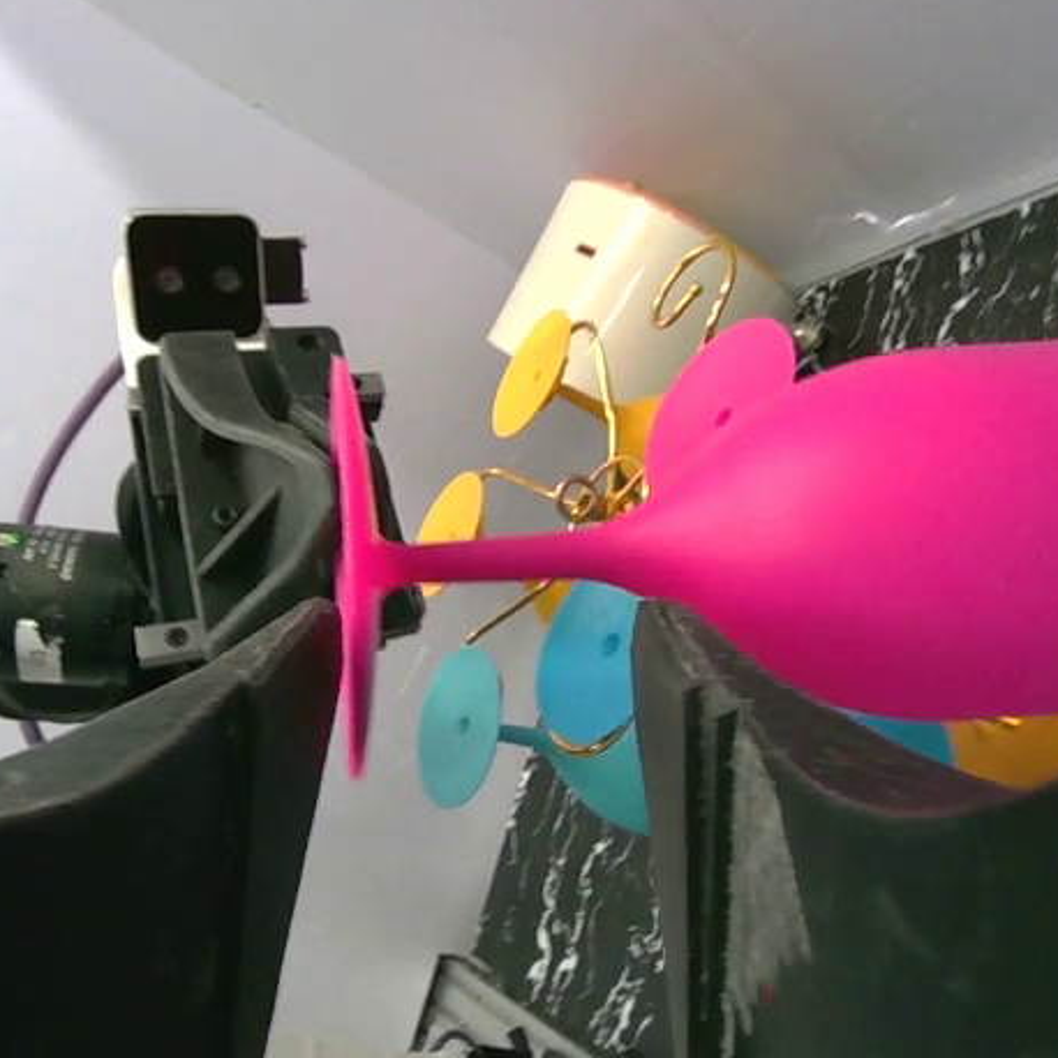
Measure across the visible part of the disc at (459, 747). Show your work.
Physical size: about 7.3 cm
Edge pixels: (459, 650), (459, 805)
Size in the image = 805 - 650 = 155 px
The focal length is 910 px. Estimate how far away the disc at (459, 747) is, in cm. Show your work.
Depth = focal length * physical size / size in the image = 910 * 7.3 / 155 = 42.9 cm
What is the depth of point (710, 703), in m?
0.100
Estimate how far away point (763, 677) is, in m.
0.105
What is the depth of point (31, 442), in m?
0.784
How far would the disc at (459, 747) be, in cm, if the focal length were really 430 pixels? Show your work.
Depth = focal length * physical size / size in the image = 430 * 7.3 / 155 = 20.3 cm
